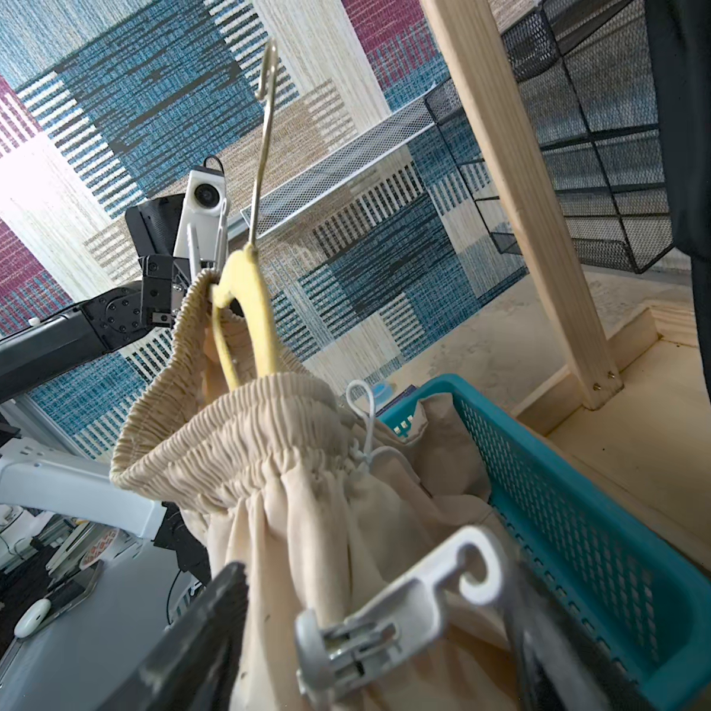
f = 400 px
How far is the blue bin @ (645, 603) displaced sideways from the gripper fingers? No need to be exact.
Answer: Right by 17 cm
In the approach direction, what's the distance between the fingertips and the blue bin @ (645, 603)? No need to be exact.
Answer: 10 cm
In the image, to point at the blue bin @ (645, 603), up or down for the end effector?
Answer: Down
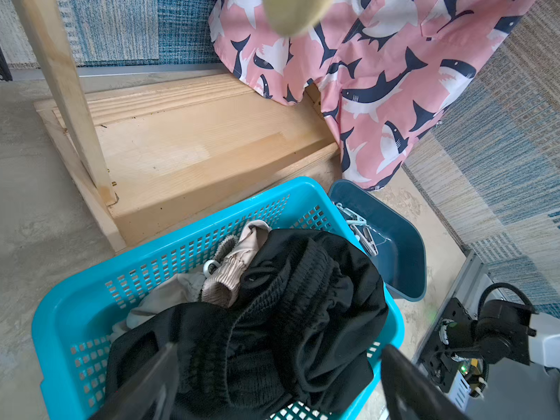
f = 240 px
How far is the teal basket @ (78, 312) displaced sideways from the gripper fingers? No need to be exact.
Answer: Left by 18 cm
In the approach direction, what's the distance between the fingertips and the teal basket @ (78, 312)? No need to be exact.
Answer: 8 cm
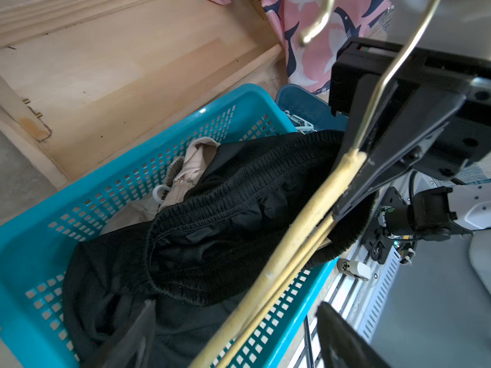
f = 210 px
How far is the teal basket @ (19, 266) displaced sideways from the gripper fingers? No need to be exact.
Answer: Left by 18 cm
In the approach direction, what's the distance between the fingertips and the teal basket @ (19, 266)? No need to be exact.
Answer: 6 cm
